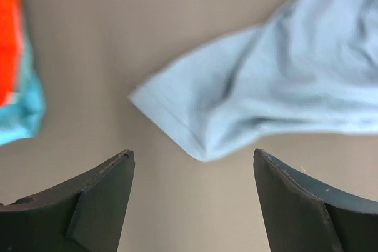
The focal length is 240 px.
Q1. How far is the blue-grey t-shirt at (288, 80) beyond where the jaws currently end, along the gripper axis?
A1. Around 14.9 cm

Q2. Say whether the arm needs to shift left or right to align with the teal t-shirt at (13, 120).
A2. Left

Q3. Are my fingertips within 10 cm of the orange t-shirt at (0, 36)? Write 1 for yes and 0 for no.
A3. 0

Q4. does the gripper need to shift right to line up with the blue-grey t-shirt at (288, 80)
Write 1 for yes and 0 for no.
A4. 1

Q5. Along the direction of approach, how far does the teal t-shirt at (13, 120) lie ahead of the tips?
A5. Around 8.9 cm

